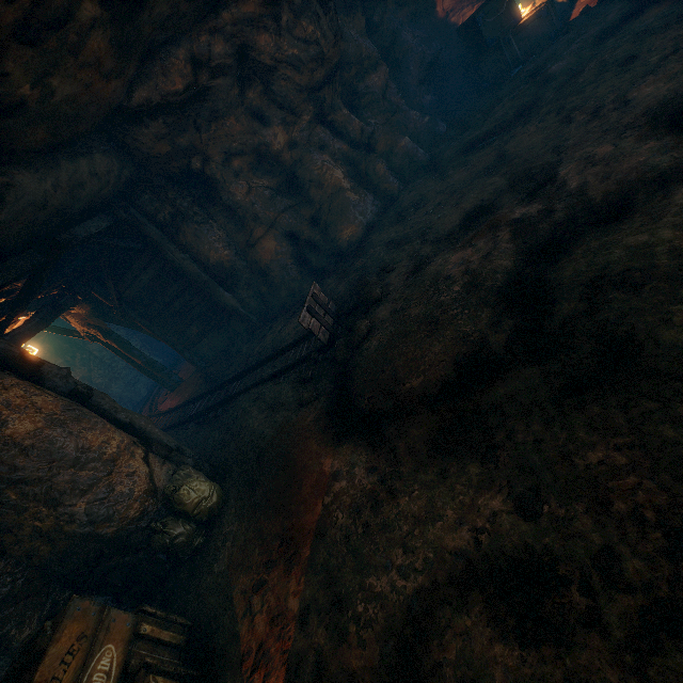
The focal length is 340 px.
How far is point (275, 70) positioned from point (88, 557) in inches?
370

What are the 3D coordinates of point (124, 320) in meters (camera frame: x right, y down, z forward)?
(-6.43, -0.62, 10.12)

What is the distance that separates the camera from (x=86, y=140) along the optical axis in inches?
254

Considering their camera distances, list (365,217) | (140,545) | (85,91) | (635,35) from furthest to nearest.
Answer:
(365,217)
(635,35)
(85,91)
(140,545)

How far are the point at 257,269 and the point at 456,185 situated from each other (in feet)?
17.2

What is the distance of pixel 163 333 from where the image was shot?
9930mm

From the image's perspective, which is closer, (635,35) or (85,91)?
(85,91)

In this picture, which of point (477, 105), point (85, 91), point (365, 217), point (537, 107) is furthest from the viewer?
point (477, 105)

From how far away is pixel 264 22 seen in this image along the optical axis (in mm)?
6699

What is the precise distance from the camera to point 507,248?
4.06 metres

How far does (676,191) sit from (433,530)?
11.8 feet

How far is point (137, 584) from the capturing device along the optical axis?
4438 mm

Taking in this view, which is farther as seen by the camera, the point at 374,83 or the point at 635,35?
the point at 374,83

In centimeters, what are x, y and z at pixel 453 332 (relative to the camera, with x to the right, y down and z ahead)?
(121, -10, 370)

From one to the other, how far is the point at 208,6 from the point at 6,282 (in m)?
5.57

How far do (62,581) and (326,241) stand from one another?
25.4 ft

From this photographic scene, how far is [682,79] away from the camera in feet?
13.3

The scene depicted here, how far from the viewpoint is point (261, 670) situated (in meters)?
2.65

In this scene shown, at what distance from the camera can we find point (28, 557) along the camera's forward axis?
155 inches

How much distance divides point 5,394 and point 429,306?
5.03 m

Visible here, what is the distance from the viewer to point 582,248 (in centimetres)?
338

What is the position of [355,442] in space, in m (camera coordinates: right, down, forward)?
(0.16, 1.09, 3.68)

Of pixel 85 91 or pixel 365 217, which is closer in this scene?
pixel 85 91
